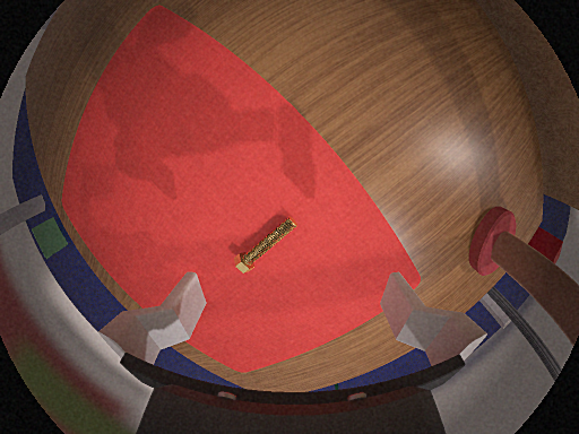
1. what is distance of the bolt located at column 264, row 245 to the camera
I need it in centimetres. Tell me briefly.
The distance between the lens and the bolt located at column 264, row 245 is 14.8 cm.
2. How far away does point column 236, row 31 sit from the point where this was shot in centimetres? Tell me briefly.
Looking through the camera, point column 236, row 31 is about 10.0 cm away.
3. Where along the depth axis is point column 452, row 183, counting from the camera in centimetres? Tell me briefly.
From the lens, point column 452, row 183 is about 13.7 cm away.
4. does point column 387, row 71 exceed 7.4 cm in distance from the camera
Yes
